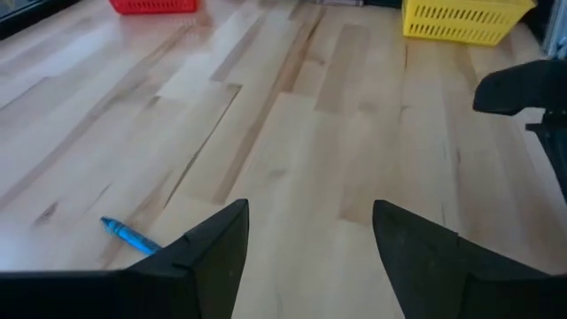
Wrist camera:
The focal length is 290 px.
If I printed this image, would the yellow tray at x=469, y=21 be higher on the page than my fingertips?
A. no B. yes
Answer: B.
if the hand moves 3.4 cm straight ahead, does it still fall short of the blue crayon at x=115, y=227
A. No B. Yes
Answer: B.
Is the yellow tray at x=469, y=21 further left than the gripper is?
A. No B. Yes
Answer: A.
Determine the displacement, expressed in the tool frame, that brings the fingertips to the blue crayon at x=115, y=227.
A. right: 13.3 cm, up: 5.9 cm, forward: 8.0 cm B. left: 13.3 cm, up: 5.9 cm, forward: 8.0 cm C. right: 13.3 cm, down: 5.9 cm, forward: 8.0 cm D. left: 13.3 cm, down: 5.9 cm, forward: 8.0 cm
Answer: D.
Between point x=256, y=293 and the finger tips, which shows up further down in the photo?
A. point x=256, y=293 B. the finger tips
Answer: A.
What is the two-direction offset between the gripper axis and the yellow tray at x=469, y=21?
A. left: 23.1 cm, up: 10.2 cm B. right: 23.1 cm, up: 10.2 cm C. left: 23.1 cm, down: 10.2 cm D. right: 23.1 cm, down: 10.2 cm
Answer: B.
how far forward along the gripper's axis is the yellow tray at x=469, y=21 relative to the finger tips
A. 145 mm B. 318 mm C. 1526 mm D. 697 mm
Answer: B.
